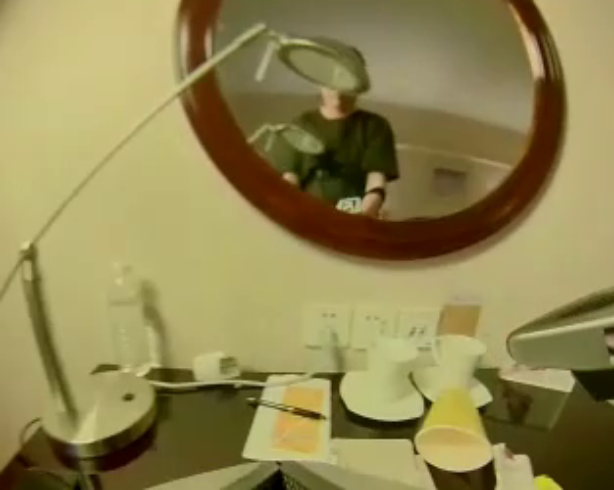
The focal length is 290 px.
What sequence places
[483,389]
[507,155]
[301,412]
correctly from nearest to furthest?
[301,412]
[483,389]
[507,155]

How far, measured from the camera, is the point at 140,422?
0.32 m

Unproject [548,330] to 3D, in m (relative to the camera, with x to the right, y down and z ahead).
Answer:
(0.160, 0.048, 0.163)

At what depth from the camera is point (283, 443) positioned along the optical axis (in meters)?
0.35

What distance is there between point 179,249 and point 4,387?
63.9cm

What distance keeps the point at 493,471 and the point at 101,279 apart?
74.3 cm

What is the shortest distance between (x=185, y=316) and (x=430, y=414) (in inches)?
18.23

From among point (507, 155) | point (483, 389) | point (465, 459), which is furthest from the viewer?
point (507, 155)

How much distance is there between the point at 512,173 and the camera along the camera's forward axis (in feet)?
1.84

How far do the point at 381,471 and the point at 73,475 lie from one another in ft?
1.30

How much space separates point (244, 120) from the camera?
1.649ft

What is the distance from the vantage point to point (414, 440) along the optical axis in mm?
335

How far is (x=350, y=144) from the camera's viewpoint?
530mm

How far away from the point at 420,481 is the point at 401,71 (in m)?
0.65

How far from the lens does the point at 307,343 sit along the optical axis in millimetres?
556

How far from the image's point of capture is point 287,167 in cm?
51.7

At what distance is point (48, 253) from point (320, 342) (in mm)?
592

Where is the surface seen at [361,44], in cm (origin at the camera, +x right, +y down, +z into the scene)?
(10.5, -37.3, 51.7)

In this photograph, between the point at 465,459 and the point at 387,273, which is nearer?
the point at 465,459

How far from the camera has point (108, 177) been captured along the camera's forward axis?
19.26 inches

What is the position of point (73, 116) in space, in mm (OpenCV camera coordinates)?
(-436, -272, 469)

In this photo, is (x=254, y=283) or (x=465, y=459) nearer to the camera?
(x=465, y=459)

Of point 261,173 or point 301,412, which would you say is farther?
point 261,173
